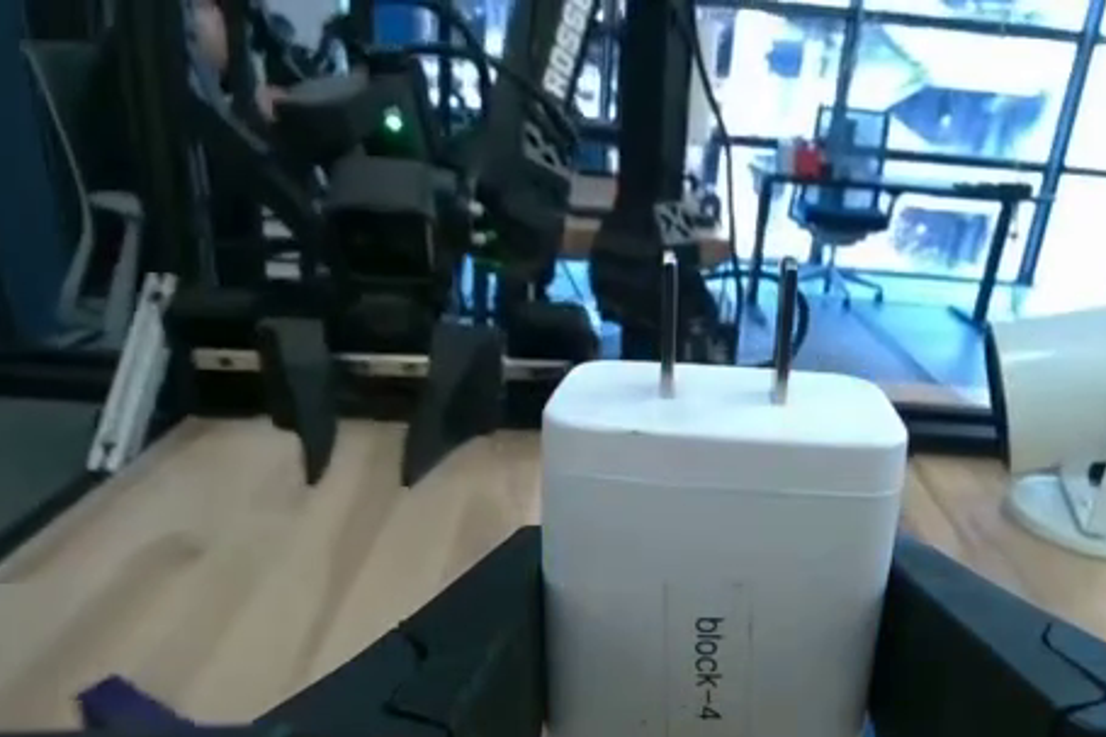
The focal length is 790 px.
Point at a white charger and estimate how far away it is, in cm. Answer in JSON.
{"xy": [725, 470], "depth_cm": 8.1}
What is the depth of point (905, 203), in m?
3.925
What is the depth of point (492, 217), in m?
0.439
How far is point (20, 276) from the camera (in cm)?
270.2
